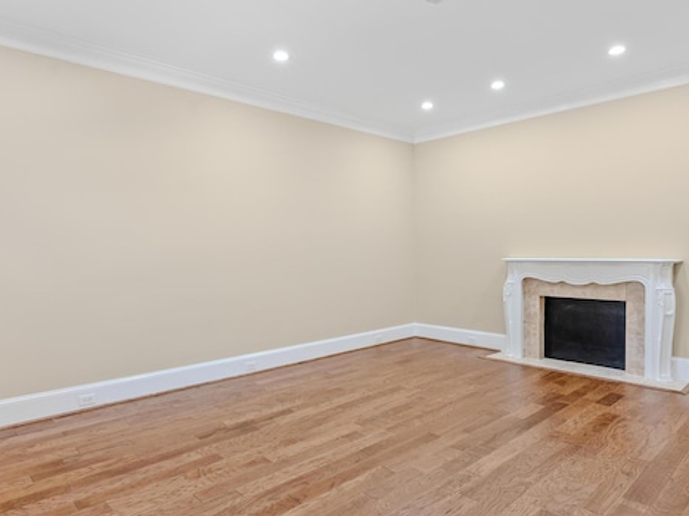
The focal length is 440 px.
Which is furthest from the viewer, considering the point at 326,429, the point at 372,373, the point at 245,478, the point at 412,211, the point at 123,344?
the point at 412,211

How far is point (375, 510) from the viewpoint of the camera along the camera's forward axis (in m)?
2.11

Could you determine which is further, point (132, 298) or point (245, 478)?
point (132, 298)

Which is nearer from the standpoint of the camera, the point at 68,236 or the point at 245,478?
the point at 245,478

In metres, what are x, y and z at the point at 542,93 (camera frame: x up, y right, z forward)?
(1.78, 2.14, 4.73)

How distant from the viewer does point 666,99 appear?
4.15 metres

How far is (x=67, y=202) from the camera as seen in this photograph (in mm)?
3491

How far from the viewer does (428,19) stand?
319cm

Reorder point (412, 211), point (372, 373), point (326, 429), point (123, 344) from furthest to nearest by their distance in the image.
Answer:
point (412, 211) → point (372, 373) → point (123, 344) → point (326, 429)

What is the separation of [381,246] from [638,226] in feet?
9.55

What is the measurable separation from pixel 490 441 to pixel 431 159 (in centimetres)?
417

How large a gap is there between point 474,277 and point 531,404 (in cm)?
234

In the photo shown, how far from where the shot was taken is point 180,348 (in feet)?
13.5

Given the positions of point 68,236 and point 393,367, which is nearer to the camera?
point 68,236

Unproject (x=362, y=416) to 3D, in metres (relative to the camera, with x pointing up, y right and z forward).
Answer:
(-1.21, 0.14, 3.34)

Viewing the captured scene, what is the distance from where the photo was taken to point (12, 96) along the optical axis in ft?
10.7

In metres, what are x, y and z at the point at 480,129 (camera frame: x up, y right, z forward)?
(1.64, 1.73, 5.55)

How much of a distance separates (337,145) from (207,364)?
2.98m

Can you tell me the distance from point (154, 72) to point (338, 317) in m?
3.27

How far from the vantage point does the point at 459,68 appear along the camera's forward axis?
407 cm

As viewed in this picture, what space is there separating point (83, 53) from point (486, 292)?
191 inches

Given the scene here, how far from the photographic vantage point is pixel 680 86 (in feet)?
13.4

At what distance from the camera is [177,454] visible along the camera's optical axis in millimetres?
2773
